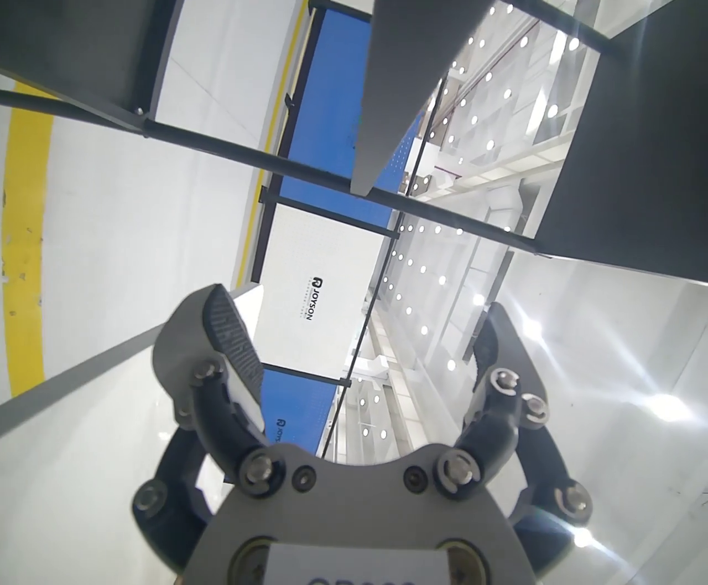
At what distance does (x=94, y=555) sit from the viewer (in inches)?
5.57

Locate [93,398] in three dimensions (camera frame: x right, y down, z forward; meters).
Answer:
(-0.135, 0.054, 0.124)

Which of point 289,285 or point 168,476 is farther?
point 289,285

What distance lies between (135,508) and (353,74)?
253.9 cm

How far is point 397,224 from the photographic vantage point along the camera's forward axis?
2400mm

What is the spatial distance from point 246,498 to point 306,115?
245.2 centimetres

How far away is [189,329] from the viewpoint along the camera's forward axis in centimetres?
8.5

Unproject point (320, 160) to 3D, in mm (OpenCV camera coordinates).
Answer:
(-324, -1062, 2112)

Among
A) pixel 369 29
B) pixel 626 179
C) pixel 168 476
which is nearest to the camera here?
pixel 168 476

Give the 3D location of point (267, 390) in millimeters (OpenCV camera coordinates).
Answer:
(-924, 979, 2607)

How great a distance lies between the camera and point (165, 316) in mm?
1290

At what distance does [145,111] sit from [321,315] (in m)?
2.183

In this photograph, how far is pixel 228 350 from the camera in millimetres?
91

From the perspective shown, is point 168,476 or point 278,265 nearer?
point 168,476

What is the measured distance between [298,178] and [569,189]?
430 mm

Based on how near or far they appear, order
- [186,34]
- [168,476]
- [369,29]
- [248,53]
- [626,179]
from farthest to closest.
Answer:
[369,29]
[248,53]
[186,34]
[626,179]
[168,476]

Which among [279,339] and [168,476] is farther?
[279,339]

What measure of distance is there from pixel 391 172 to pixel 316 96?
816mm

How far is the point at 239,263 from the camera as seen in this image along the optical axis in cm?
206.9

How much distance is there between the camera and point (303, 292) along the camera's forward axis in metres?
2.420

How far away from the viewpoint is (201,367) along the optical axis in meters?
0.081

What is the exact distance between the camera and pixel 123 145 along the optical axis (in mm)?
776

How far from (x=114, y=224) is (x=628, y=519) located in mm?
4969
